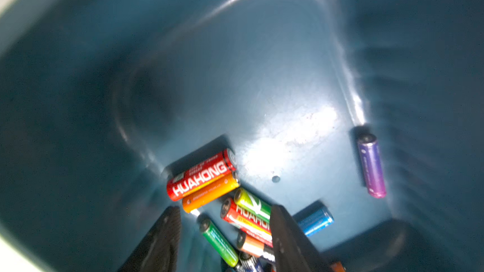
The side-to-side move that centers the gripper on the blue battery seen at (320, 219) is 7 cm right.
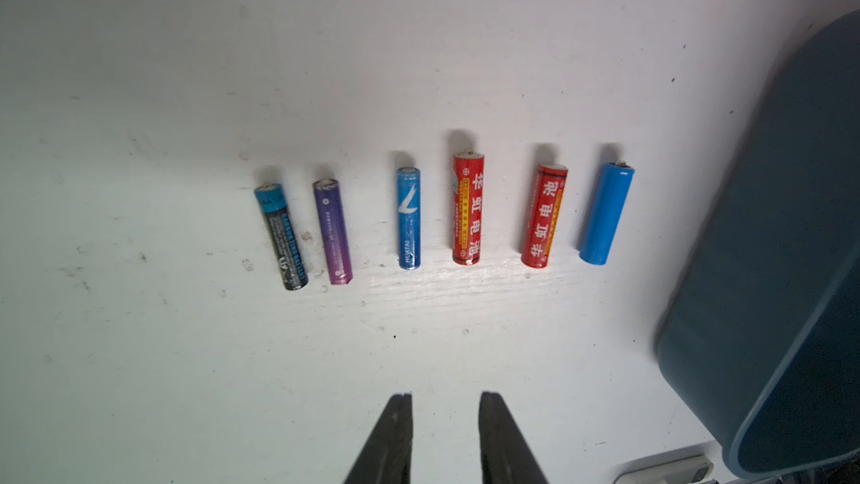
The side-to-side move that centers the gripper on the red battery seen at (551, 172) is 5 cm right.
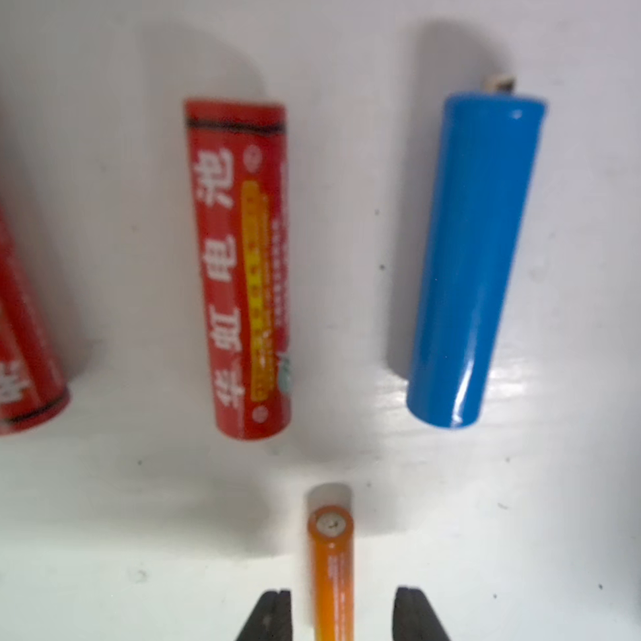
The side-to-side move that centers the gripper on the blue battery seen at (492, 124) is 2 cm right.
